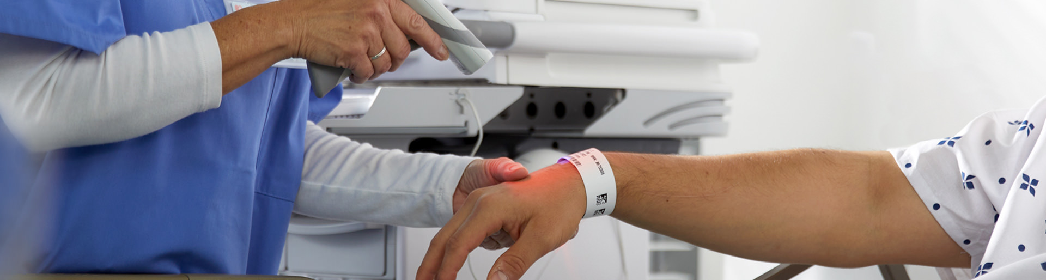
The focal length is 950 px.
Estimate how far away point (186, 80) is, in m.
0.675
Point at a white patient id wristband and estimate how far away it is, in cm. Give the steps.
Position in the image: (595, 181)
Opposite edges: (584, 151), (607, 214)
Span in the image = sqrt((607 - 584)^2 + (214 - 151)^2) = 67 px
Real span ≈ 5.8 cm
Depth = focal length * real span / span in the image = 950 * 5.8 / 67 = 82.2 cm
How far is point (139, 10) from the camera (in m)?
0.721
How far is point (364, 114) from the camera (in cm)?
109.5
